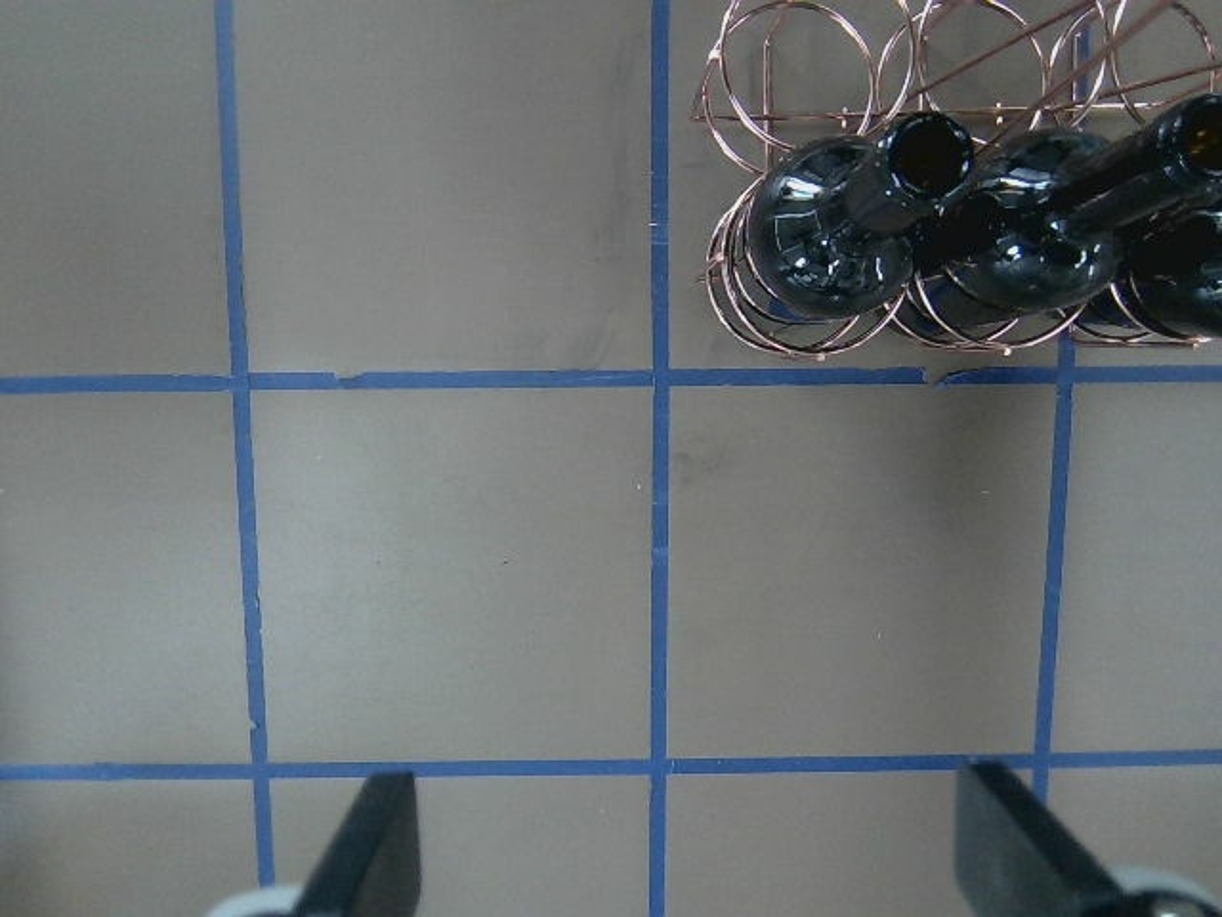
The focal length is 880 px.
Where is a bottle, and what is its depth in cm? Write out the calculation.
Pixel: (833, 214)
Edges: (784, 160), (910, 240)
Span in the image = √((910 - 784)² + (240 - 160)²) = 149 px
True span ≈ 5.8 cm
Depth = focal length · true span / span in the image = 880 · 5.8 / 149 = 34.3 cm
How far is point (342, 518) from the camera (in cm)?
52.4
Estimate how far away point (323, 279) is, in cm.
50.5
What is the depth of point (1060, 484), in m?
0.527
